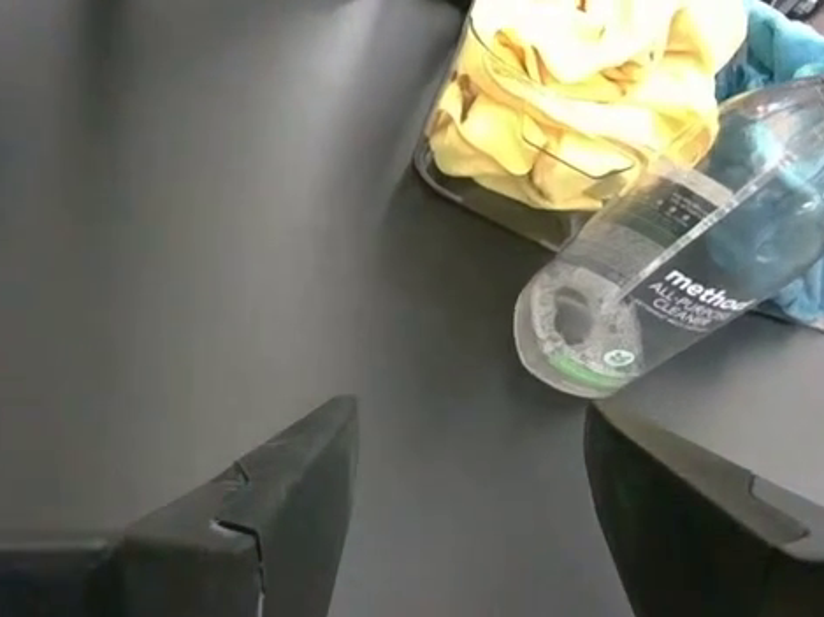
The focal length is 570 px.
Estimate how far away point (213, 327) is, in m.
0.275
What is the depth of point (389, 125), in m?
0.408
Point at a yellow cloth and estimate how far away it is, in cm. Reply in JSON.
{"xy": [578, 95], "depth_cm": 34.9}
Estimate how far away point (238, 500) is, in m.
0.065
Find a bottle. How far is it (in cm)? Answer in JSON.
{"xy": [722, 225], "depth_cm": 23.9}
